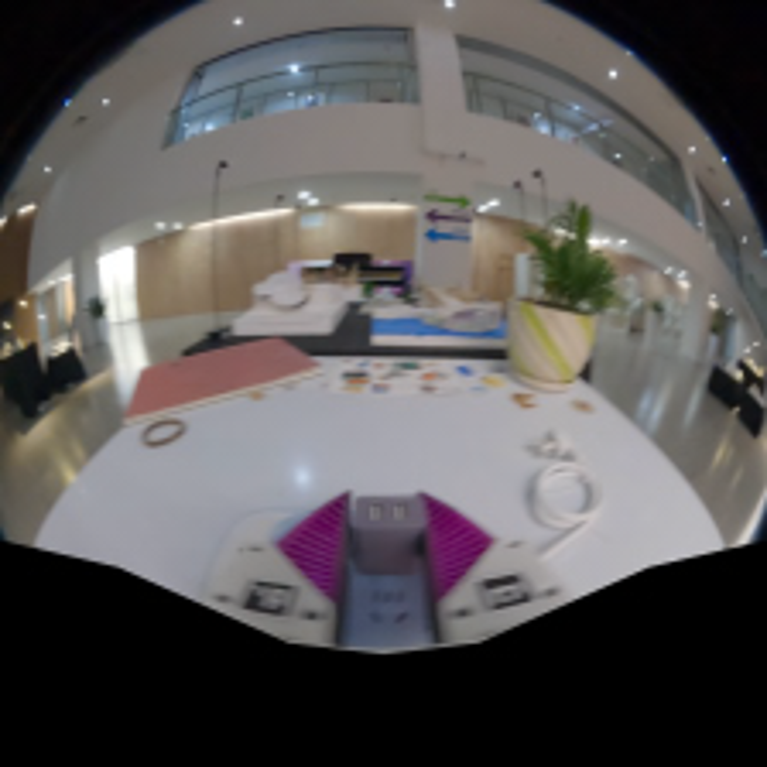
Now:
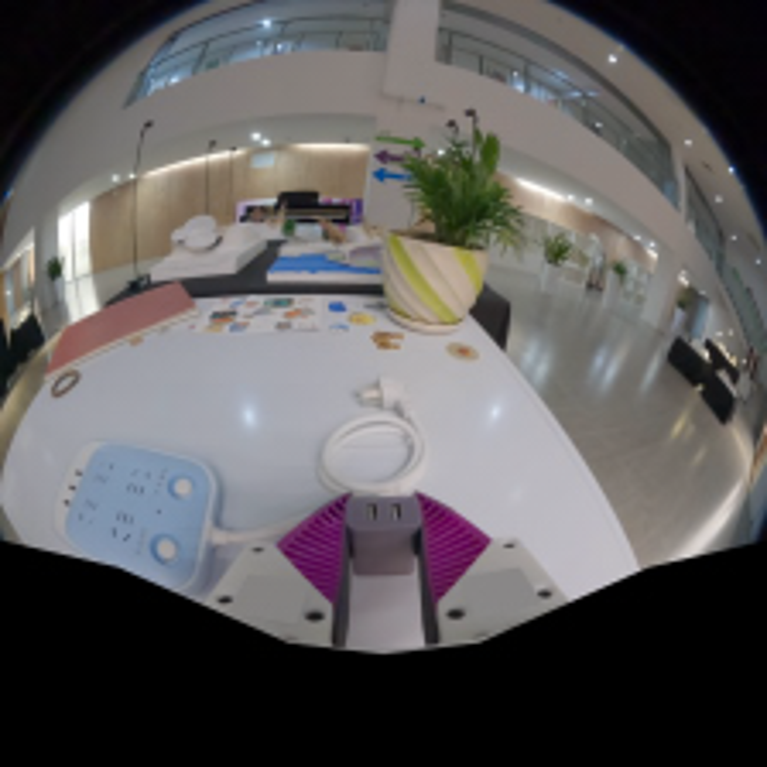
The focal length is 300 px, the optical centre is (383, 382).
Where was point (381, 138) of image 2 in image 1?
[429, 197]
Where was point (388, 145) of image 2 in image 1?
[437, 204]
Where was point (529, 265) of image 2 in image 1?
hidden
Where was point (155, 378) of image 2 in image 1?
[310, 436]
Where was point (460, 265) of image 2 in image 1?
[582, 329]
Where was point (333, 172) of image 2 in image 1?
[381, 234]
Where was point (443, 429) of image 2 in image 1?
[600, 470]
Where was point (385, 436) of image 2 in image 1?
[567, 480]
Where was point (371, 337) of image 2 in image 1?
[511, 397]
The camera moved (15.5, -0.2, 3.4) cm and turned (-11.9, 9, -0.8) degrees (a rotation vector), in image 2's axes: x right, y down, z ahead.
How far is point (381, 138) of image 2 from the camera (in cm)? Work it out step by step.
Same point in image 1: (429, 197)
Lens distortion: too large to triangulate
Depth by eye ≈ 259.4 cm
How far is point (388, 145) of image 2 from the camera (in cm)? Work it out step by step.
Same point in image 1: (437, 204)
Lens distortion: too large to triangulate
Depth by eye ≈ 265.5 cm
